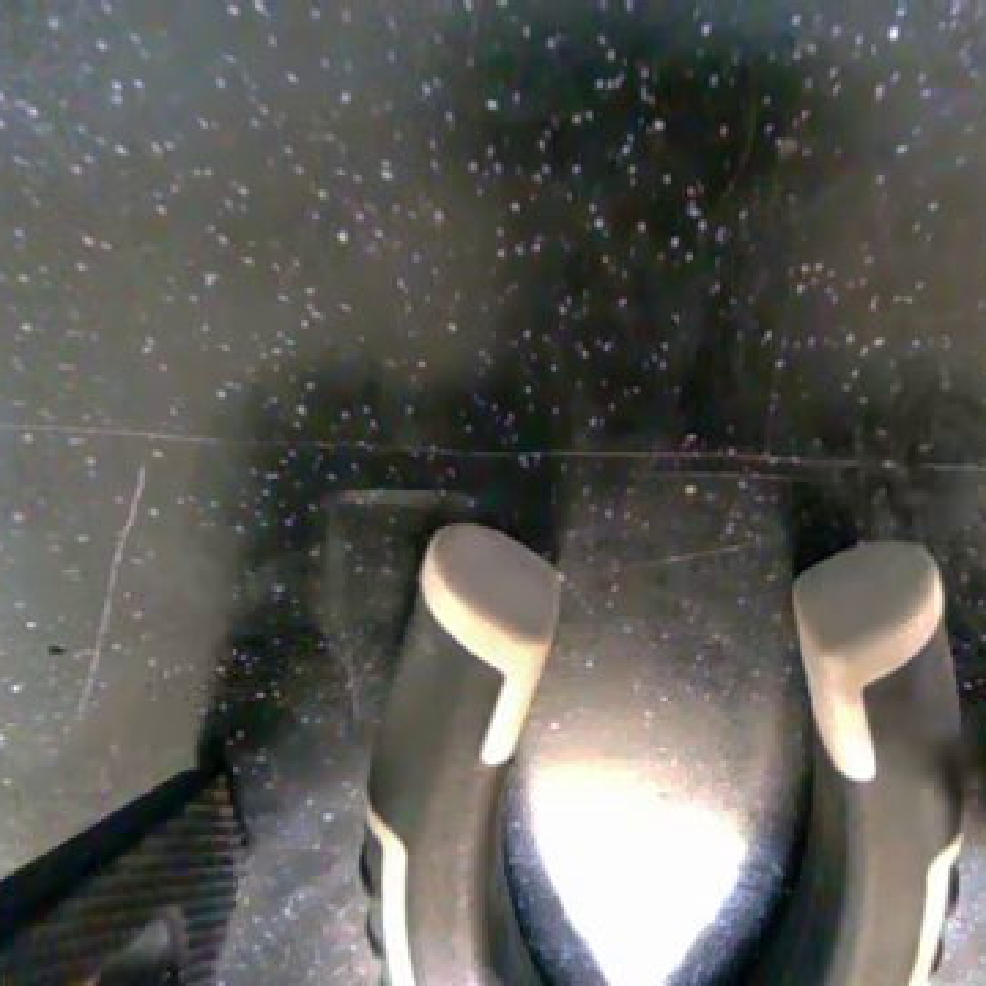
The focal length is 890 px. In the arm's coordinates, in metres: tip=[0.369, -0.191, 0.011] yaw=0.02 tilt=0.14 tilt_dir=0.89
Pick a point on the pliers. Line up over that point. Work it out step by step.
Pliers: at (483, 672)
Where the gripper would land: (610, 821)
Offset right in the image ~ -0.010 m
Offset up in the image ~ 0.027 m
Image right, in the arm's axes = (cos(yaw), sin(yaw)) = (cos(0.02), sin(0.02)) = (1.000, 0.020)
Image up, in the arm's axes = (-sin(yaw), cos(yaw)) = (-0.020, 1.000)
Move = offset right * image right + offset up * image up = -0.010 * (1.000, 0.020) + 0.027 * (-0.020, 1.000) = (-0.011, 0.027) m
Target = tip + move = (0.369, -0.191) + (-0.011, 0.027) = (0.358, -0.164) m
Distance to move = sqrt((-0.011)**2 + 0.027**2) = 0.029 m
Already lined up (within 0.02 m)? 0.029 >= 0.02, so no
